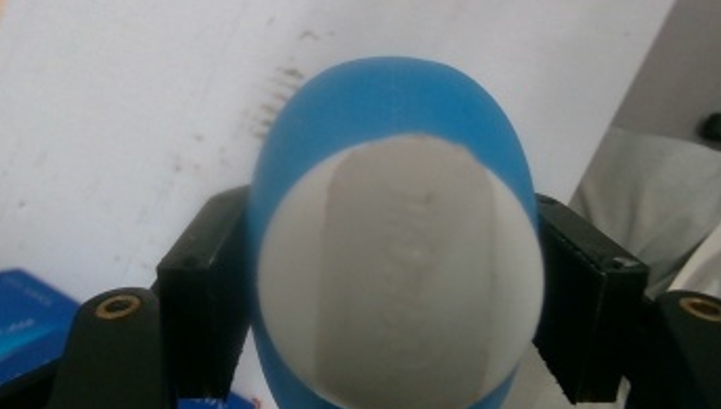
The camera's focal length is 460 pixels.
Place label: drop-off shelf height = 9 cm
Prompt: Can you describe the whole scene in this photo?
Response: A black two-fingered gripper holds a rounded blue object with a white, lightly embossed end, seen close up. Below it is a pale surface with dark smudges, with part of a blue printed item at the lower left. At the right, past the edge of the surface, there is some light-coloured fabric.

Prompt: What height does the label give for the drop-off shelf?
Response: The label gives a drop-off shelf height of 9 cm.

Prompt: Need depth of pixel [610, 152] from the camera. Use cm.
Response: 47.4

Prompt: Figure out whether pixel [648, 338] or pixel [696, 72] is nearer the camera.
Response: pixel [648, 338]

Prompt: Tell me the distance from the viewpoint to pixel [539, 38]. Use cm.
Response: 35.6

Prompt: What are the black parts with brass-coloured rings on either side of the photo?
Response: They are the fingers of a gripper.

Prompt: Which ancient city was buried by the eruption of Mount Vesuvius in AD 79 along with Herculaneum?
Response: Pompeii

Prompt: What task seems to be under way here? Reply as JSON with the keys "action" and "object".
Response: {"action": "grasping", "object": "rounded blue object with a white end"}

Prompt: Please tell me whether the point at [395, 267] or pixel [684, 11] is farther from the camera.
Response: pixel [684, 11]

